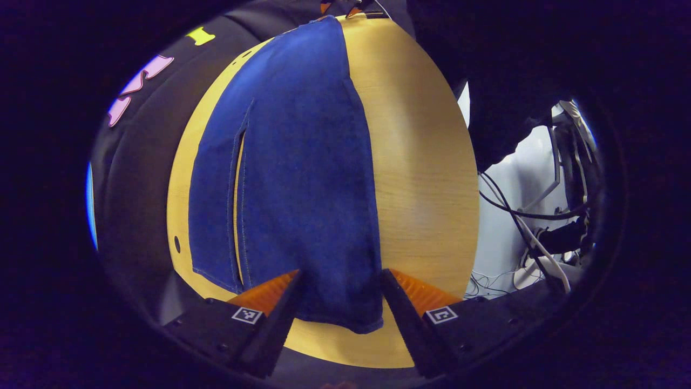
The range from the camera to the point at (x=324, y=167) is 17.0 centimetres.
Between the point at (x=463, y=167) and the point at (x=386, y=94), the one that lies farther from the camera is the point at (x=386, y=94).
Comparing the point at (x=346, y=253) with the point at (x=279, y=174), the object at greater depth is the point at (x=279, y=174).
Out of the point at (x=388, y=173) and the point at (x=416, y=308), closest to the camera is the point at (x=416, y=308).
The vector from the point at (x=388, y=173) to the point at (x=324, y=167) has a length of 6.4 centimetres.
